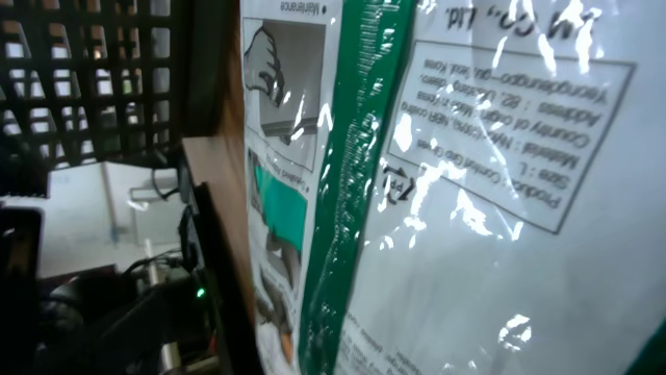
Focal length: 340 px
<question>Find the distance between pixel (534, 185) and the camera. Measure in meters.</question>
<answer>0.052 m.</answer>
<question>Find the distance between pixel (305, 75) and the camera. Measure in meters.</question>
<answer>0.097 m.</answer>
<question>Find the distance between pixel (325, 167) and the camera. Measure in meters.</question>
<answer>0.093 m.</answer>
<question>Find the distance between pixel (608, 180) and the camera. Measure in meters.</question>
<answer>0.045 m.</answer>
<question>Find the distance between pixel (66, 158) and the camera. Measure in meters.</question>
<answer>0.310 m.</answer>
